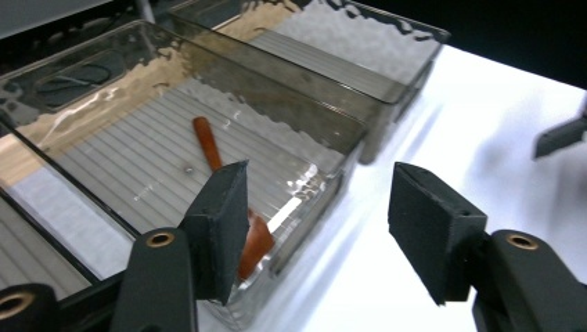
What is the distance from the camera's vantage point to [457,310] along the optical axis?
21.1 centimetres

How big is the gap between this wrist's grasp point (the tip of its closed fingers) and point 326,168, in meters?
0.17

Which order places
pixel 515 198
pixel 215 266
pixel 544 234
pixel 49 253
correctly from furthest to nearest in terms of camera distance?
pixel 515 198 → pixel 544 234 → pixel 49 253 → pixel 215 266

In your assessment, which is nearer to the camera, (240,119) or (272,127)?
(272,127)

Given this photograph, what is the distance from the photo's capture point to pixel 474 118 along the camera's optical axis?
33.8 centimetres

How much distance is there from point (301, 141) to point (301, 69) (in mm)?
63

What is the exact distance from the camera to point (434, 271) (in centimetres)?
7.8

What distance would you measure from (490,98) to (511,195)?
5.71 inches

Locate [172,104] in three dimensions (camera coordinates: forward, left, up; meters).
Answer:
(0.331, 0.134, 0.068)

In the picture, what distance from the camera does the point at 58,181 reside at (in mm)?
264

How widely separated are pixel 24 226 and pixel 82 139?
0.319ft

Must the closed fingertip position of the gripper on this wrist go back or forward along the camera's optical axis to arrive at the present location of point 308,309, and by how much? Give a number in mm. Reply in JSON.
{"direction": "forward", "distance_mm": 94}

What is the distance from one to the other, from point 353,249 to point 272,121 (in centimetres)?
13.8

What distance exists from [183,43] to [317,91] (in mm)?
143

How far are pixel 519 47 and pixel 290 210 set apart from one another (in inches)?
25.25

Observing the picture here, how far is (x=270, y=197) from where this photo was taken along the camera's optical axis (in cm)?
26.3

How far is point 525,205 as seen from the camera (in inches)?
10.56

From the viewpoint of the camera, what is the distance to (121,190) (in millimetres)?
262

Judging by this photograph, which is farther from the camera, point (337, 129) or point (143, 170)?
point (143, 170)

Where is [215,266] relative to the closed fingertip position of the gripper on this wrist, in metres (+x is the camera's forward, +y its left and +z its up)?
(-0.038, 0.029, -0.018)

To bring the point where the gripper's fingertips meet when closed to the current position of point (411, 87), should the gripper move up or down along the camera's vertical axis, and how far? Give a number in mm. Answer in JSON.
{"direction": "up", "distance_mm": 76}

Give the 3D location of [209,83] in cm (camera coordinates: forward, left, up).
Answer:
(30.9, 8.6, 8.5)

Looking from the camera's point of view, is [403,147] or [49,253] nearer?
[49,253]

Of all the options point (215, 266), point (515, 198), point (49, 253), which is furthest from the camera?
point (515, 198)

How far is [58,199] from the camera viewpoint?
253mm

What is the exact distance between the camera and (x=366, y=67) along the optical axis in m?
0.39

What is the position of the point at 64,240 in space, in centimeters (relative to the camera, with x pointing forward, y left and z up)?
(23.2, 17.9, -5.8)
